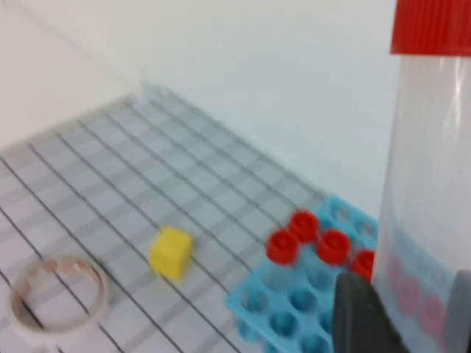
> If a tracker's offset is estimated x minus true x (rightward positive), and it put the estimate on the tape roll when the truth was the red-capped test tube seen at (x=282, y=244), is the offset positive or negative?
Negative
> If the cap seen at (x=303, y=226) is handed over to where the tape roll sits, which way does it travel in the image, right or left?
Left
